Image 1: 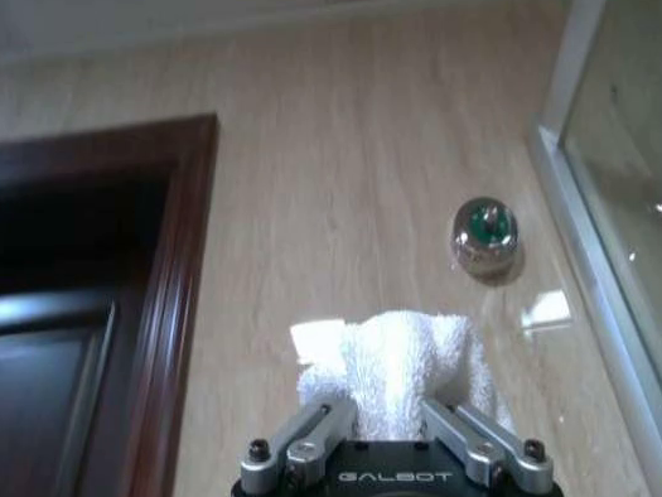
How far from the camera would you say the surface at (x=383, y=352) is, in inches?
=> Depth: 7.2 inches.
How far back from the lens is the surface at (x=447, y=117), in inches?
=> About 23.7 inches.
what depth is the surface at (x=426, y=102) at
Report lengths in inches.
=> The depth is 24.7 inches.
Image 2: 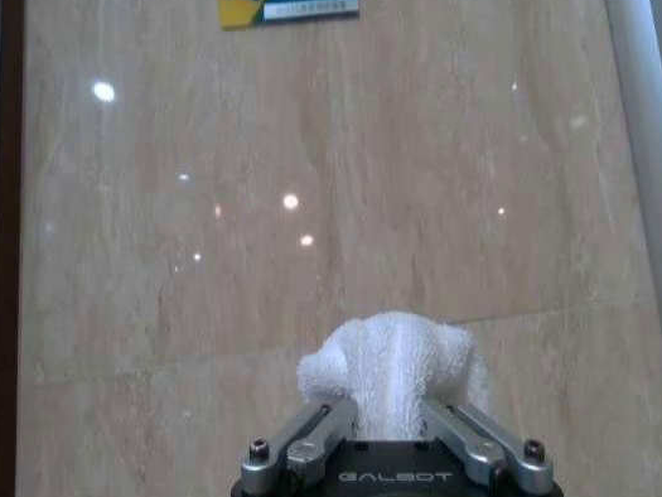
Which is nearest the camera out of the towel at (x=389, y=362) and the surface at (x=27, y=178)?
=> Going with the towel at (x=389, y=362).
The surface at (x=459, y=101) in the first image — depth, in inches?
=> The depth is 24.2 inches.
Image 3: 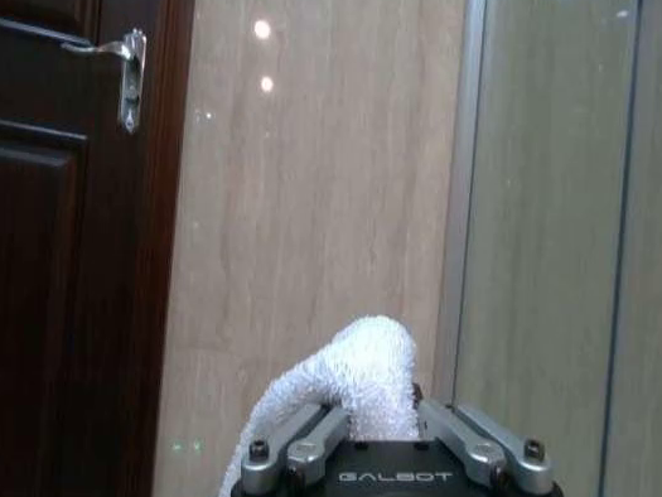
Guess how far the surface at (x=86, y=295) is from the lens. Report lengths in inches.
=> That's 31.6 inches.
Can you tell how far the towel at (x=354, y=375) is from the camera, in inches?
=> It's roughly 6.5 inches from the lens.
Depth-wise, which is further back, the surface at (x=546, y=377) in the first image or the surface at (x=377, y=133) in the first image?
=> the surface at (x=377, y=133) in the first image
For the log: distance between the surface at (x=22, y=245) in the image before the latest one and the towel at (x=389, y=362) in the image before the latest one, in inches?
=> About 12.2 inches.
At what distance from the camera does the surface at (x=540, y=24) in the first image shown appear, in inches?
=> Looks like 26.5 inches.
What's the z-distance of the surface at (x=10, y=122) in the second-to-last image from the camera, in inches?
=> It's about 13.2 inches away.
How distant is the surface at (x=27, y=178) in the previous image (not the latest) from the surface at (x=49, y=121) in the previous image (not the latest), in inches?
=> Roughly 1.5 inches.
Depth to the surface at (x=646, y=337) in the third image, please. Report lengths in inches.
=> Somewhere near 15.1 inches.
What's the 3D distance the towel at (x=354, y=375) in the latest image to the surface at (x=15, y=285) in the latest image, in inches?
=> Just about 33.8 inches.
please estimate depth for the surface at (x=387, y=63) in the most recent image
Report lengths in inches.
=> About 30.6 inches from the camera.
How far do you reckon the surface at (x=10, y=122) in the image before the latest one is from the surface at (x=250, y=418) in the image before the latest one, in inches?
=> approx 10.0 inches
